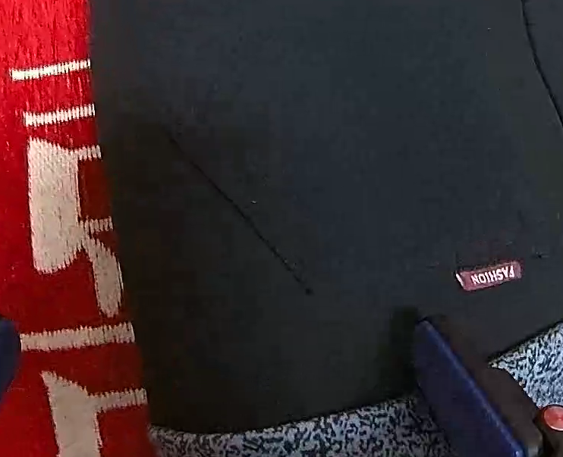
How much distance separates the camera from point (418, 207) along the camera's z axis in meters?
0.135

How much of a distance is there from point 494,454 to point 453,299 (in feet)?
0.193

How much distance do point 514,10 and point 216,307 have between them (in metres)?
0.170

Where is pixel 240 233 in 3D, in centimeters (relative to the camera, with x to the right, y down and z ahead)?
(-1.1, 0.1, 12.4)

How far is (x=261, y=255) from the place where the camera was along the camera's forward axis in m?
0.123

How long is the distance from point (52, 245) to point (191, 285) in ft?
0.218

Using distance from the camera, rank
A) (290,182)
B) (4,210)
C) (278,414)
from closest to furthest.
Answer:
(278,414) < (290,182) < (4,210)

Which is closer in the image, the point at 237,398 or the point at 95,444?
the point at 237,398

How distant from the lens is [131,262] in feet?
0.408

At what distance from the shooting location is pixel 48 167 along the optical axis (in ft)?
0.529

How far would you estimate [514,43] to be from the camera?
16.3cm

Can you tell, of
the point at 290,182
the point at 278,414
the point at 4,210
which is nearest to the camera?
the point at 278,414

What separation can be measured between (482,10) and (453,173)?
0.079 metres

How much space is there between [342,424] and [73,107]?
0.503 ft

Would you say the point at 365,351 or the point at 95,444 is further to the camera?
the point at 95,444

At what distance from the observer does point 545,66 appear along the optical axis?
16.2cm

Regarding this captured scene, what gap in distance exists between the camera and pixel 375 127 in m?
0.140

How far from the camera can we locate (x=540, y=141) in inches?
5.98

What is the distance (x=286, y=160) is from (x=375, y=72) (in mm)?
45

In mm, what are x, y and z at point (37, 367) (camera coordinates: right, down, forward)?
(-82, 50, 141)

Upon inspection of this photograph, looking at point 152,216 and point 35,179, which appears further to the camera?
point 35,179

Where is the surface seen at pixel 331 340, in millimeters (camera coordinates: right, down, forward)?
(13, 29, 119)

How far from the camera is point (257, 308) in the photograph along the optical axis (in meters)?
0.119
